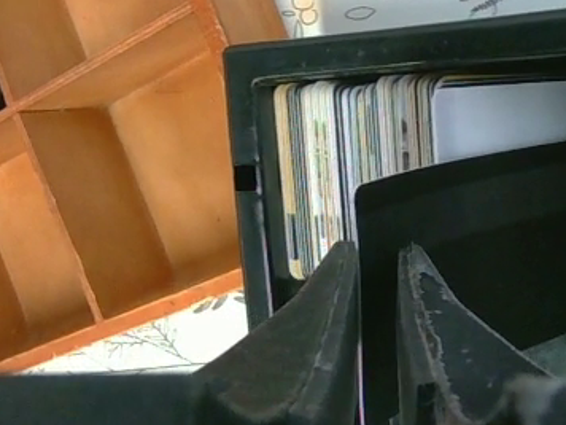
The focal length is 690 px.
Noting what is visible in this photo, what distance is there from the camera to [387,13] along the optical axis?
238 mm

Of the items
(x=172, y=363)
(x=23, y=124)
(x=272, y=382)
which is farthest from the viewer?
(x=172, y=363)

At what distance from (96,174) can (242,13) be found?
9.0 cm

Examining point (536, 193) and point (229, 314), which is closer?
point (536, 193)

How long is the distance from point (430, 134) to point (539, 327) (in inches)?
2.17

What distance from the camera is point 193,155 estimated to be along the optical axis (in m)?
0.280

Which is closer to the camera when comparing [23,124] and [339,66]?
[339,66]

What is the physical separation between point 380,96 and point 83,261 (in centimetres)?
13.6

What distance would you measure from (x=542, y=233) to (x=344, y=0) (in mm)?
123

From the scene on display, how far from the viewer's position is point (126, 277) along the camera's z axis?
0.889 feet

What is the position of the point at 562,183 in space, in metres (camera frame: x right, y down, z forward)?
(0.069, -0.007, 0.163)

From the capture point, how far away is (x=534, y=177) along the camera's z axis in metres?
0.160

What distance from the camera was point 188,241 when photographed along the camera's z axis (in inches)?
11.33

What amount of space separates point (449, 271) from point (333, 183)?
0.043 metres

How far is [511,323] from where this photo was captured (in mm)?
162

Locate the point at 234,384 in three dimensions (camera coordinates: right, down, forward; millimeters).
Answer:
(-5, 19, 78)

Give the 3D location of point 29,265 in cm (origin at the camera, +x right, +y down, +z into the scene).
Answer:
(-11.2, 2.3, 32.9)

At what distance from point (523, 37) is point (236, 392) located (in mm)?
109

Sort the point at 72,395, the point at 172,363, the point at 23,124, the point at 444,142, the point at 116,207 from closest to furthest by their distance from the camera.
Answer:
1. the point at 72,395
2. the point at 444,142
3. the point at 23,124
4. the point at 116,207
5. the point at 172,363

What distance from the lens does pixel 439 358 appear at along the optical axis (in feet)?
0.272

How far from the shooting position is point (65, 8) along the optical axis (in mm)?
295

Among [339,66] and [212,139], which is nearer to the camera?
[339,66]

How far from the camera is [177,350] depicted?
30.5cm
